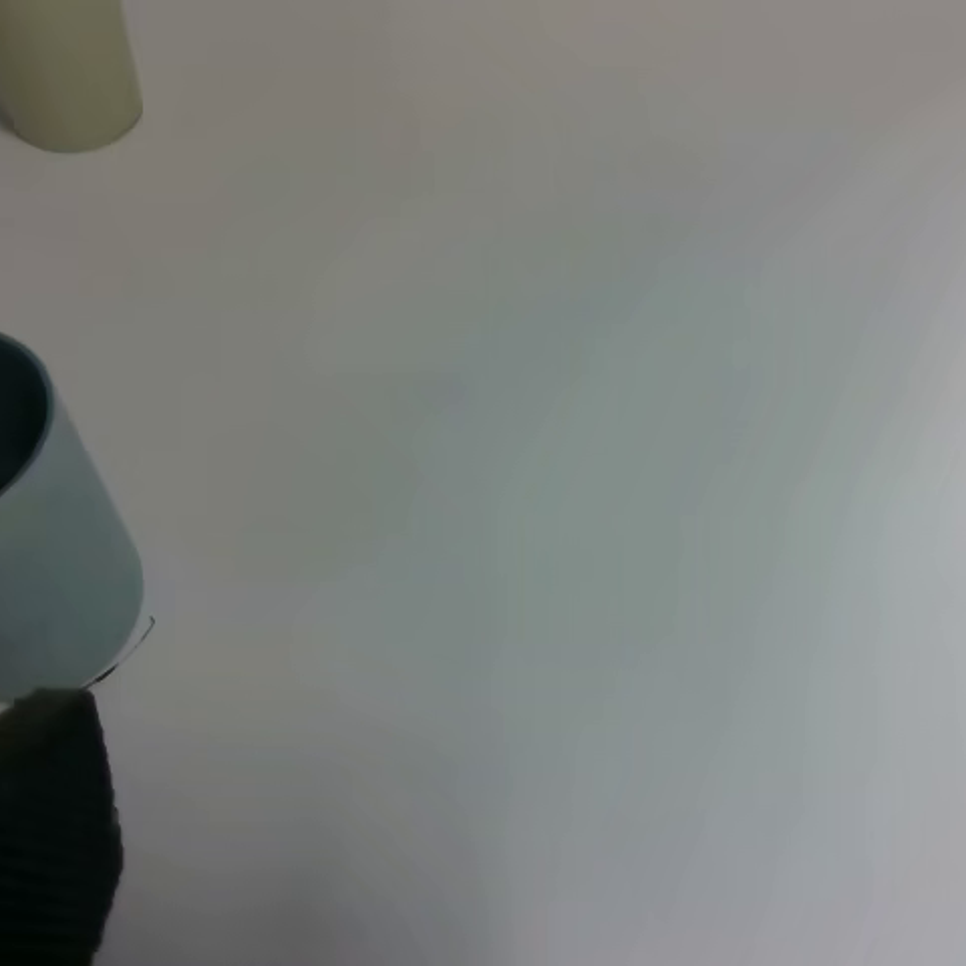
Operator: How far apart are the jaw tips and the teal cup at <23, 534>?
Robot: Around 17.7 cm, I'd say.
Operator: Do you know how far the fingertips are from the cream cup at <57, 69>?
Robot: My estimate: 37.3 cm.
